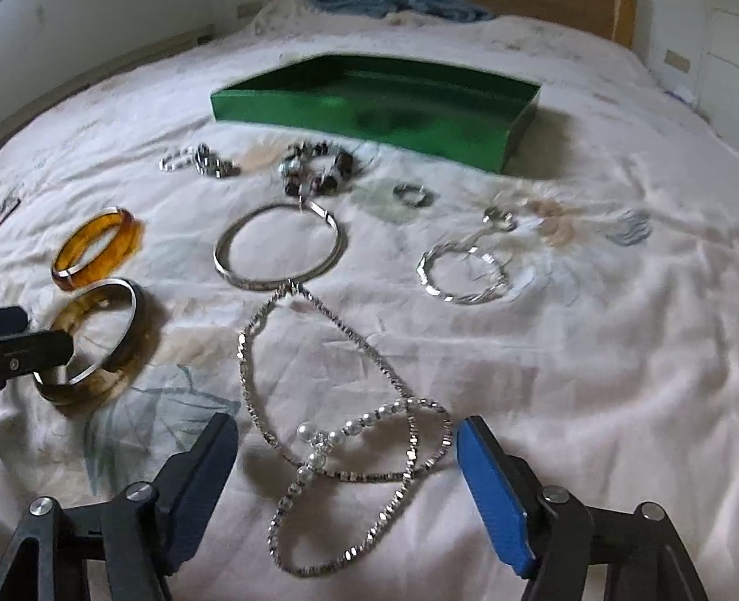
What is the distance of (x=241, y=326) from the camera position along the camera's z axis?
0.146m

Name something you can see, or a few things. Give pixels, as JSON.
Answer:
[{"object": "beaded silver chain necklace", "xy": [340, 392]}]

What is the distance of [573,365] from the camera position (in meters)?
0.132

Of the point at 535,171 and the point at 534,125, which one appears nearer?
the point at 535,171

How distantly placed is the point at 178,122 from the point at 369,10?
1.288m

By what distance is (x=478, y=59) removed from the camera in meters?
0.586

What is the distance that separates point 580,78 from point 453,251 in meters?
0.736

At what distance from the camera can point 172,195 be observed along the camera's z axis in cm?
23.5

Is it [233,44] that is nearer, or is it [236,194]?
[236,194]

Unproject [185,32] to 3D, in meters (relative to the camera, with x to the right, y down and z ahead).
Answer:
(-0.999, -1.546, 1.459)

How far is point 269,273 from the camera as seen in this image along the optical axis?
174 millimetres

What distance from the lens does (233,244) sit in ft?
0.623

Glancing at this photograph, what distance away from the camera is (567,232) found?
18.9 centimetres

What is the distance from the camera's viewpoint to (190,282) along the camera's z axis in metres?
0.169

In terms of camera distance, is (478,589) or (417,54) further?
(417,54)

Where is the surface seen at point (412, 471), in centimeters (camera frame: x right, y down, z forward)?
(1.5, 5.5, 10.9)

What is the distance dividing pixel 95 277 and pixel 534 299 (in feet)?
0.805

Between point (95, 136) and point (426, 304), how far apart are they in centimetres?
56.5
